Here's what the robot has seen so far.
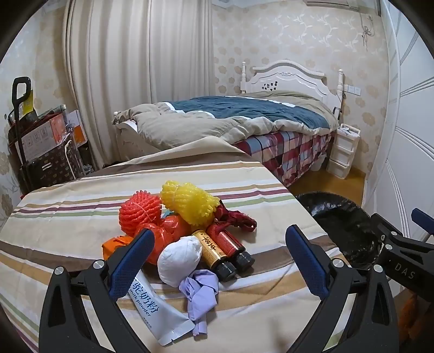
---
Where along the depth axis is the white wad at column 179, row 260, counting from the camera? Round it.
0.14m
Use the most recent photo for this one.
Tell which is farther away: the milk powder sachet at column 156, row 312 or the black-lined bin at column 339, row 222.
the black-lined bin
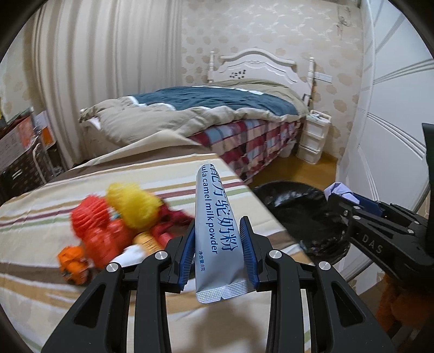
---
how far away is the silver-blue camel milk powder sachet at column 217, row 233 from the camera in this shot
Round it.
0.10m
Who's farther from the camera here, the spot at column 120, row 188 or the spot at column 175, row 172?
the spot at column 175, row 172
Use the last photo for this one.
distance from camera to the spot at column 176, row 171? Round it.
0.32m
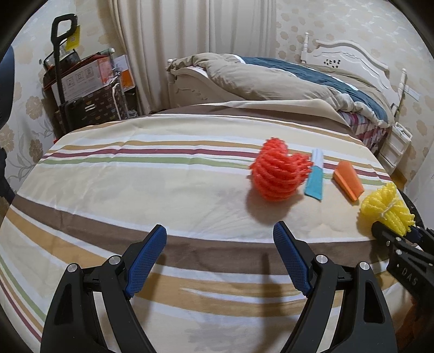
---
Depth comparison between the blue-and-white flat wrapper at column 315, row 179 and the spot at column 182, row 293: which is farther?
the blue-and-white flat wrapper at column 315, row 179
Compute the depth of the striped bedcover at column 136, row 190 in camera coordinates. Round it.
0.17m
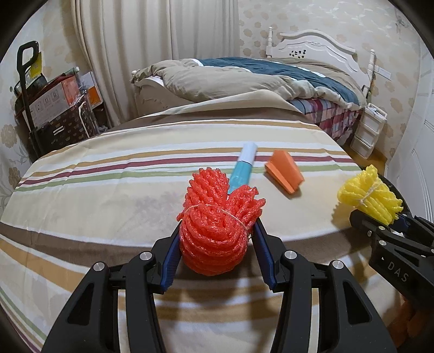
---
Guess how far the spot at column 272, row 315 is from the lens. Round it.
0.09m
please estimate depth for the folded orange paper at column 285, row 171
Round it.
0.18m
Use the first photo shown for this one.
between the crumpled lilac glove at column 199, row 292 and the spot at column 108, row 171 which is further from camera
the spot at column 108, row 171
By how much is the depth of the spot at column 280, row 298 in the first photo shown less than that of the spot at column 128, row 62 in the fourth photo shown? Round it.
1.05m
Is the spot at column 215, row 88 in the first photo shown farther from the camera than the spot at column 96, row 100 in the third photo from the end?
yes
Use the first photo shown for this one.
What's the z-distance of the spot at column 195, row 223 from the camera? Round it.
0.20m
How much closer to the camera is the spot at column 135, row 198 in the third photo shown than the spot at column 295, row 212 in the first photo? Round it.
0.08m
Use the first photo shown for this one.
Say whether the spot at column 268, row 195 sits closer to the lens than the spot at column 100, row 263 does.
no
